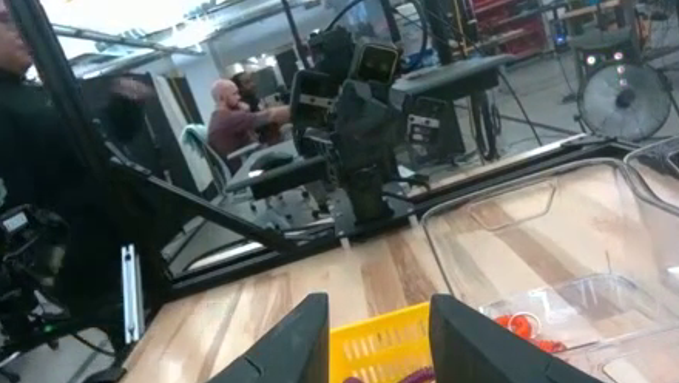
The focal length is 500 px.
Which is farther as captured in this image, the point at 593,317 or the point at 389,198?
the point at 389,198

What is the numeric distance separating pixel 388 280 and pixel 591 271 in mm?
224

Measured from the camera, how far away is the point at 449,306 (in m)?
0.097

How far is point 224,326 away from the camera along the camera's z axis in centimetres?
61.9

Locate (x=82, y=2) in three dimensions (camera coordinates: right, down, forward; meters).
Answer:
(-2.106, -1.543, 4.158)

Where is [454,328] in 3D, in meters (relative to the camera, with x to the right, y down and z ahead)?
(0.020, 0.024, 0.086)

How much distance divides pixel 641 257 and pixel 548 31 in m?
4.439

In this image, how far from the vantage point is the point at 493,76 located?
1254mm

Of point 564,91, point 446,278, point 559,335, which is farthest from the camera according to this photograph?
point 564,91

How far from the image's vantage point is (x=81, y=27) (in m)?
4.196

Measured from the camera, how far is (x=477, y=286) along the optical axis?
51.0 cm

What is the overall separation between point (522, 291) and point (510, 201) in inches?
10.26

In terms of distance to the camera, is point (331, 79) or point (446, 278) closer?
point (446, 278)

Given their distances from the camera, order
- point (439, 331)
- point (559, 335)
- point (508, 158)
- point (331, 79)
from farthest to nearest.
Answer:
point (508, 158), point (331, 79), point (559, 335), point (439, 331)

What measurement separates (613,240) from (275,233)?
0.452 m

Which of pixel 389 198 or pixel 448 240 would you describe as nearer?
pixel 448 240

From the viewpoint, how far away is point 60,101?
0.703m

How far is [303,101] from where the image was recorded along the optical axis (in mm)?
623

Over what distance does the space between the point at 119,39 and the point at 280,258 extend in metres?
4.143

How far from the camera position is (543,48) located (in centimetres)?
441.5

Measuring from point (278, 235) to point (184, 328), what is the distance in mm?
192

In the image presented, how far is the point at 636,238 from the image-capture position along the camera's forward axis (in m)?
0.498

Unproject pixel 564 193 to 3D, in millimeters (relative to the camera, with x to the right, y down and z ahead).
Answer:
(299, 4, 671)
